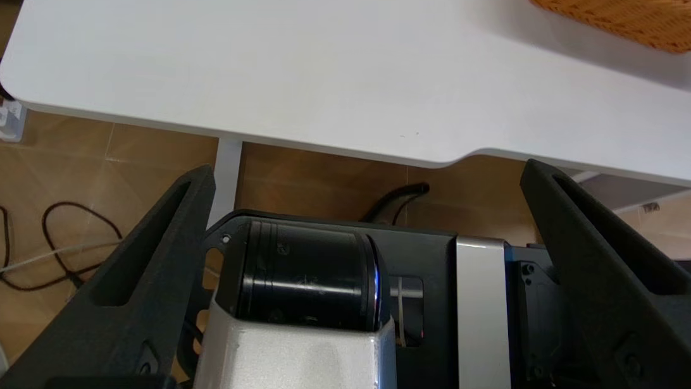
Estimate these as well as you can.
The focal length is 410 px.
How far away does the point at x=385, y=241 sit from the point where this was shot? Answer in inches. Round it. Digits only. 15
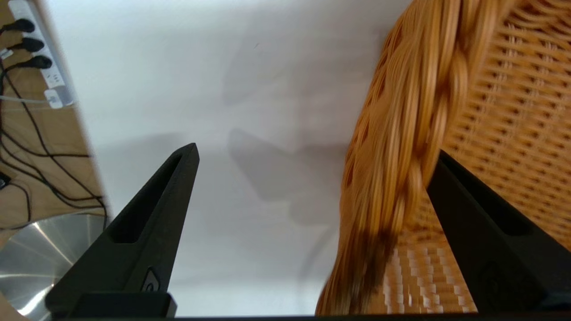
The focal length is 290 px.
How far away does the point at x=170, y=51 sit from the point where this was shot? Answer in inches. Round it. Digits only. 5
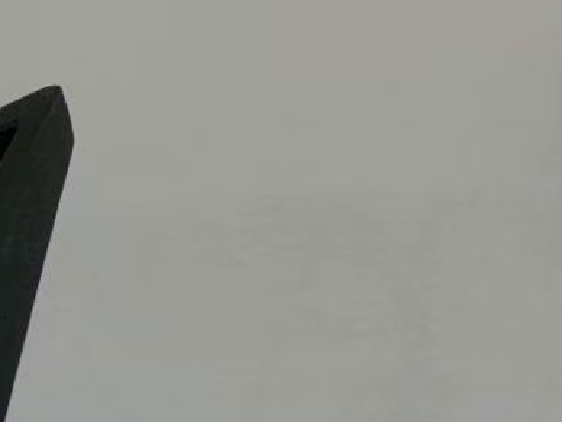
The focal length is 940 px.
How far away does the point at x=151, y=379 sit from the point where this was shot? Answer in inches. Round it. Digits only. 14
